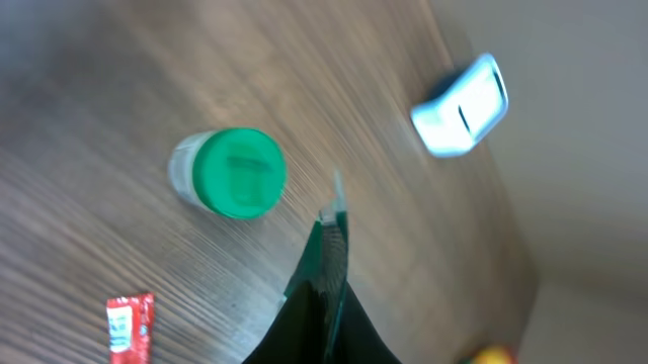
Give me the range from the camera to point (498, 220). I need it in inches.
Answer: 28.3 in
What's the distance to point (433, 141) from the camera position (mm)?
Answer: 495 mm
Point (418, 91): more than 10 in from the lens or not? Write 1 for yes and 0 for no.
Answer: 1
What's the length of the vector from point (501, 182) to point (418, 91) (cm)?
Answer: 35.1 cm
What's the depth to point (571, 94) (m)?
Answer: 0.491 m
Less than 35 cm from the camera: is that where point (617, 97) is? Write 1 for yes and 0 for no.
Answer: 0
